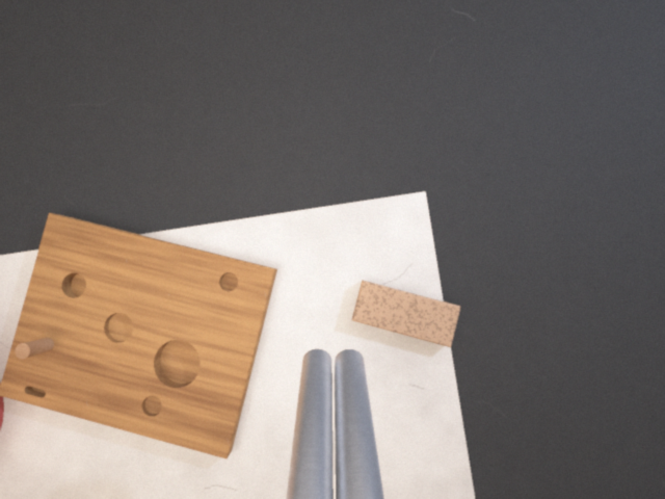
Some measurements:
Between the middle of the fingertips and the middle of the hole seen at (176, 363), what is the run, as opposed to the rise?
9.1 centimeters.
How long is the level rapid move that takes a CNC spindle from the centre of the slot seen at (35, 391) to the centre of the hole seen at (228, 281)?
12.6 centimeters.
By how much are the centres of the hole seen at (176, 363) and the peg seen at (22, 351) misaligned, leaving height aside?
7.6 centimeters.
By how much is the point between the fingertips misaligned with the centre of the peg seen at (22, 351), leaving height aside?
16.5 centimeters.
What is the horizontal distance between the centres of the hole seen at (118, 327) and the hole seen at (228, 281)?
6.8 centimeters.
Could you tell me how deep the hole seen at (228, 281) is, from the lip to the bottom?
0.4 centimeters.
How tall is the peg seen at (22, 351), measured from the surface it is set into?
1.4 centimeters.
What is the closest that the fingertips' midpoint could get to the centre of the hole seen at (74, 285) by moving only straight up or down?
15.3 centimeters.
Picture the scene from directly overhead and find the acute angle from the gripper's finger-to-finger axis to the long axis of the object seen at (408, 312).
14°.
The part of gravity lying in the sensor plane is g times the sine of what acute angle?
3°.
